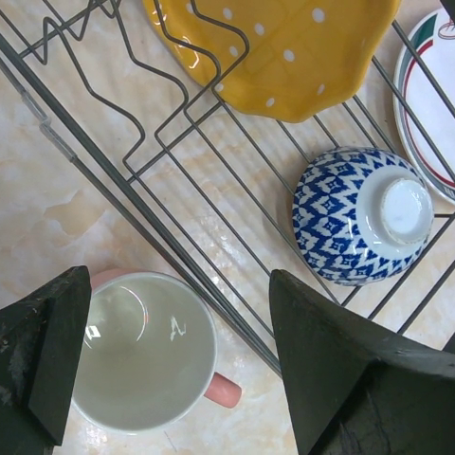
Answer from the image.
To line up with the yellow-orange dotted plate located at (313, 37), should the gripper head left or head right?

Right

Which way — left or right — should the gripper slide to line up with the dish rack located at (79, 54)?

Left

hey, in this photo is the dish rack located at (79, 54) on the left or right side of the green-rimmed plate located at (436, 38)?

Left

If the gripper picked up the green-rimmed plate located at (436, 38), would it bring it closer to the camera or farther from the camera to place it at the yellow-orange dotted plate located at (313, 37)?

Closer

